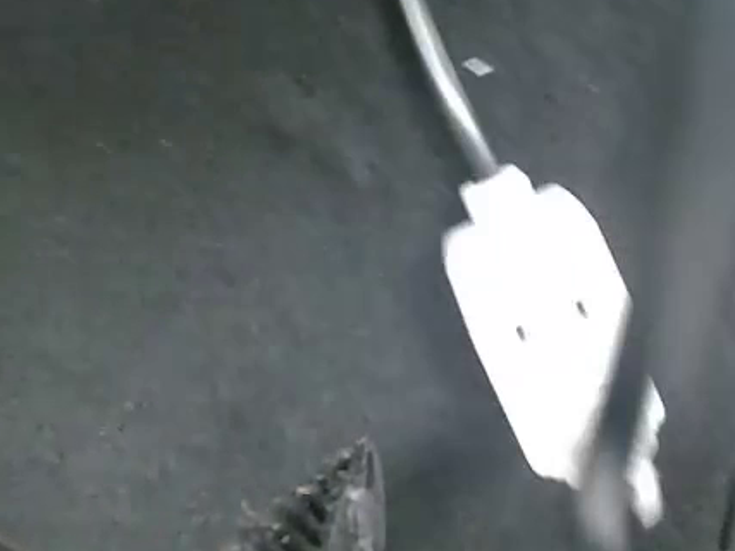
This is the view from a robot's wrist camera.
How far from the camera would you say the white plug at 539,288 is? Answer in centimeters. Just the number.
15.8
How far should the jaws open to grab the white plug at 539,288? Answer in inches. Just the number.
1.3
